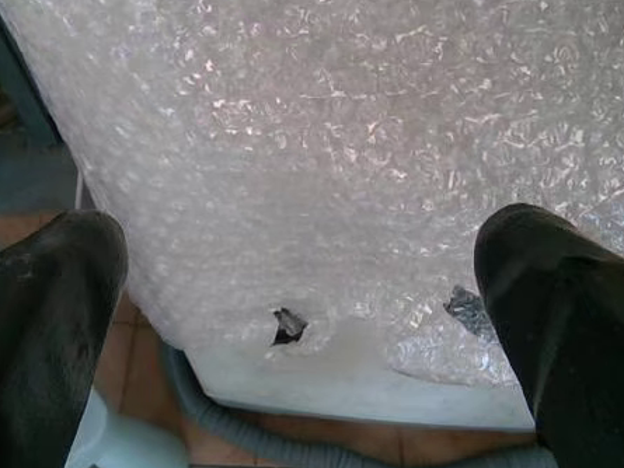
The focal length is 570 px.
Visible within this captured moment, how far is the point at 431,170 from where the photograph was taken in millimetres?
208

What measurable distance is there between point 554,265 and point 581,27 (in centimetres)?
11.2

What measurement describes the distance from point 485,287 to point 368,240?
0.137 m

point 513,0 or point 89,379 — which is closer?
point 89,379

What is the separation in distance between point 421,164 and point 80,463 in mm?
448

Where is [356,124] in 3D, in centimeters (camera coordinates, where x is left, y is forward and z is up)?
(-1.5, 19.5, 3.8)

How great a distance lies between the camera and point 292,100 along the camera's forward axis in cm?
18.9

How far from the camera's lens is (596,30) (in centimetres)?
16.4

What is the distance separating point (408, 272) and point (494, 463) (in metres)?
0.596

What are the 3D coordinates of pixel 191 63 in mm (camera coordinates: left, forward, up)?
(39, 180, 55)

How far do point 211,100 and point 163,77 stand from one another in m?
0.017

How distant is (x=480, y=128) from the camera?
0.192m

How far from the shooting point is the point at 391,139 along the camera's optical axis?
199mm

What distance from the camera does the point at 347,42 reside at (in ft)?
0.565

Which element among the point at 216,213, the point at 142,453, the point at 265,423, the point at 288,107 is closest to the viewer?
the point at 288,107

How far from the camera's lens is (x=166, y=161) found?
213 millimetres

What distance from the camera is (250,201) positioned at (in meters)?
0.226

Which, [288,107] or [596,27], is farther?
[288,107]

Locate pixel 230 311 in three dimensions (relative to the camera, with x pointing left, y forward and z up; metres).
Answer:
(0.041, 0.290, -0.039)

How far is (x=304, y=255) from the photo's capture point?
0.821ft

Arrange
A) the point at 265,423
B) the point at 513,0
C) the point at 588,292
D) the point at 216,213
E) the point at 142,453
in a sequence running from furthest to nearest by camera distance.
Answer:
the point at 265,423, the point at 142,453, the point at 216,213, the point at 513,0, the point at 588,292

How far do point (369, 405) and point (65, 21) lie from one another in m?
0.585
